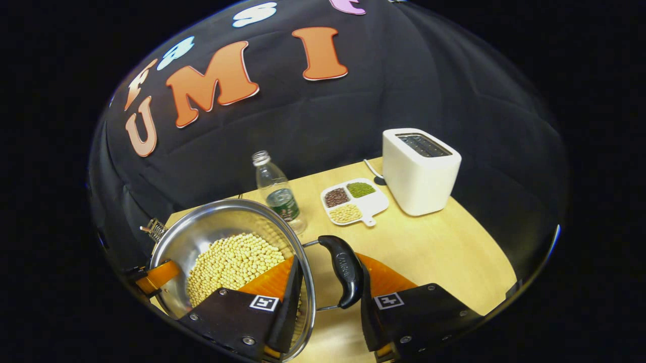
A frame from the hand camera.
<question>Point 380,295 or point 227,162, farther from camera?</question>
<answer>point 227,162</answer>
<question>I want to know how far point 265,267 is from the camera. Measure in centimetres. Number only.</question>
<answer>17</answer>
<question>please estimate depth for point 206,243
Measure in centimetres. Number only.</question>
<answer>21</answer>
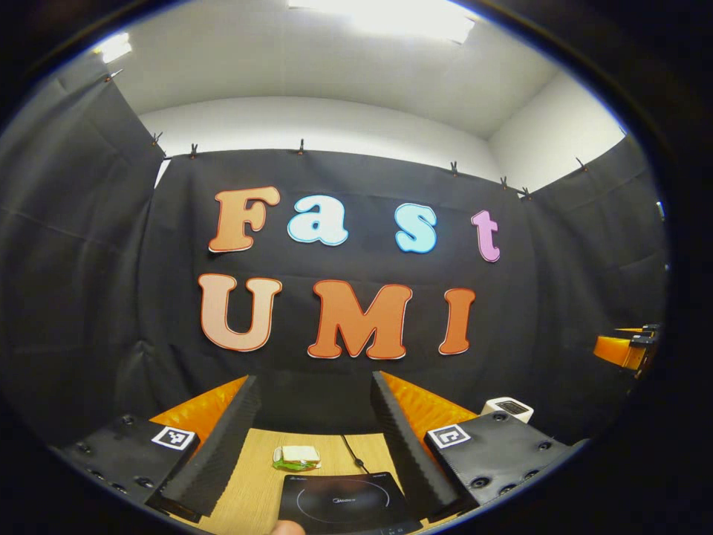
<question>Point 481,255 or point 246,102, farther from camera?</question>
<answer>point 246,102</answer>
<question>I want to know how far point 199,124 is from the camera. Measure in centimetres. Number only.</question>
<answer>155</answer>
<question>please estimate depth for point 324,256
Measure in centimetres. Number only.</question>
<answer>84</answer>
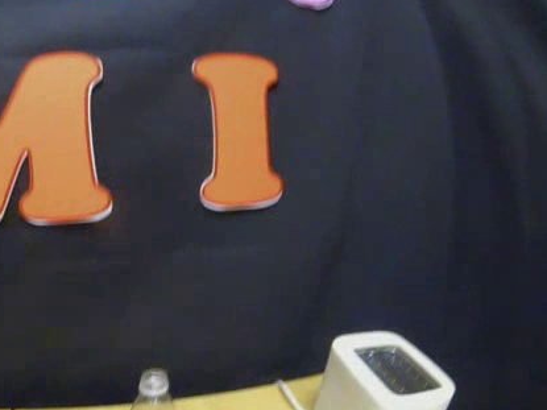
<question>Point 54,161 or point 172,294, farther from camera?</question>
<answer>point 172,294</answer>
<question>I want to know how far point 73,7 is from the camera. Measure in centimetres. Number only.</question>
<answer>57</answer>
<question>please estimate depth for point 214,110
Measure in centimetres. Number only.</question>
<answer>70</answer>
